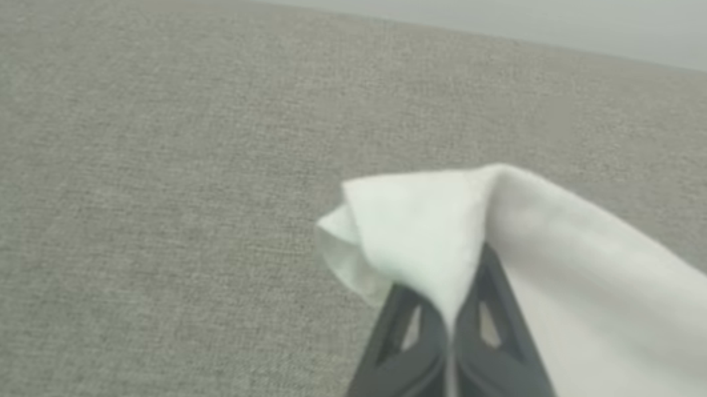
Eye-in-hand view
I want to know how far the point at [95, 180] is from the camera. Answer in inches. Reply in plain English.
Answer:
Maybe 9.7 in.
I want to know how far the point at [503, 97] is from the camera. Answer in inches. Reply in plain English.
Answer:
Maybe 12.5 in.
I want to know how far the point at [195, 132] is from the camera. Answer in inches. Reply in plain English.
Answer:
Maybe 10.8 in.
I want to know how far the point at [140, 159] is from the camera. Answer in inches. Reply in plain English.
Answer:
Maybe 10.2 in.
